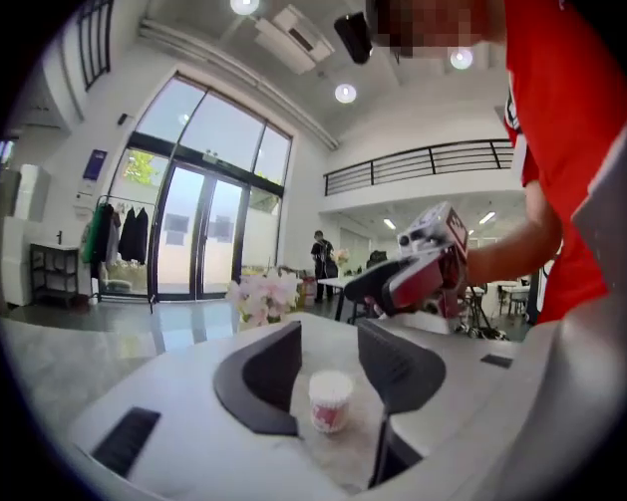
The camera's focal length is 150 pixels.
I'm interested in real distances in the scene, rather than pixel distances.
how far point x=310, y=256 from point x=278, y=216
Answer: About 1.24 meters.
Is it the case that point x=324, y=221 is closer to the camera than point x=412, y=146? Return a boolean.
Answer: False
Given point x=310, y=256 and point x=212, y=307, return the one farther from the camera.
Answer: Point x=310, y=256.
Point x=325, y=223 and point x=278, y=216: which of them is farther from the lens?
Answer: Point x=325, y=223.
